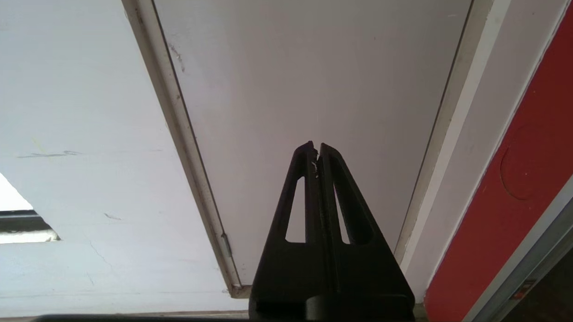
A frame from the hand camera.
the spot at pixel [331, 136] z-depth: 64 centimetres.
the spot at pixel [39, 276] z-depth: 96 centimetres.
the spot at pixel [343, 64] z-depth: 54 centimetres.
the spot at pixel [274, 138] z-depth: 64 centimetres.
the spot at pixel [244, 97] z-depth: 58 centimetres.
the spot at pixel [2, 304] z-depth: 108 centimetres.
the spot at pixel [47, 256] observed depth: 89 centimetres.
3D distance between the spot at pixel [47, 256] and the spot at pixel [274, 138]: 80 centimetres.
